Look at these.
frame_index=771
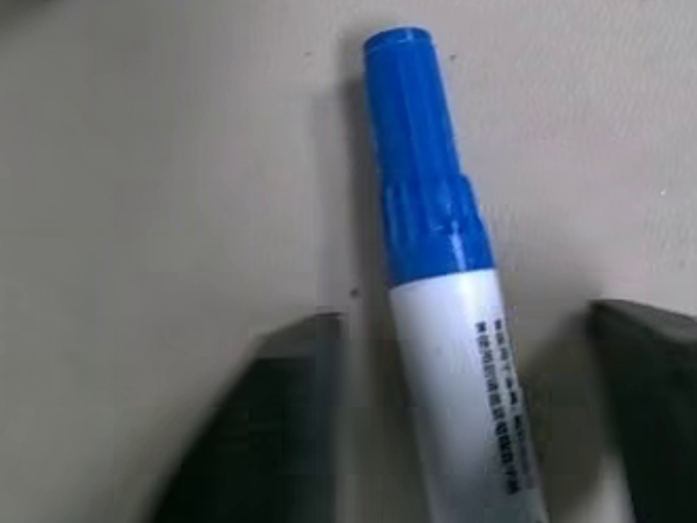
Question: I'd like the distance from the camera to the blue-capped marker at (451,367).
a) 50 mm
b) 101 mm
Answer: b

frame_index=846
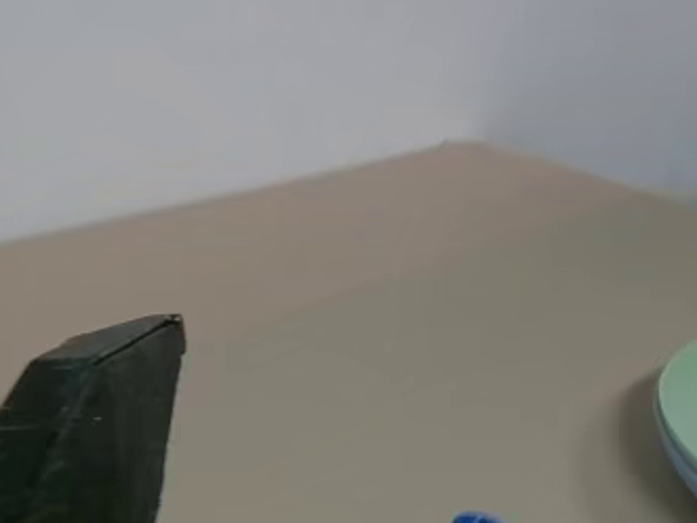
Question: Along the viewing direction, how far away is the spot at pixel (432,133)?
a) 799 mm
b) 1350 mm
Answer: a

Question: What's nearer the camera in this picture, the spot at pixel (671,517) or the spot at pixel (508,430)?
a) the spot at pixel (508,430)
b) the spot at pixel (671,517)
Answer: b

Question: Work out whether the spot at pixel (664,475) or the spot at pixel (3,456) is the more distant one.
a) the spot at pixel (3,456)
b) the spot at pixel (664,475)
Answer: b

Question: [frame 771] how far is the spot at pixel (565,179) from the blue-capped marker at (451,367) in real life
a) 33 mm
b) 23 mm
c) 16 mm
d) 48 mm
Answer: a

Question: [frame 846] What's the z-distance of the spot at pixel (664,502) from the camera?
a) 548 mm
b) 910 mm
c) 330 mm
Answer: c

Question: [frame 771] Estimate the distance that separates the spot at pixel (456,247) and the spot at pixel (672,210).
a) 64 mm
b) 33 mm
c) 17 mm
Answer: b

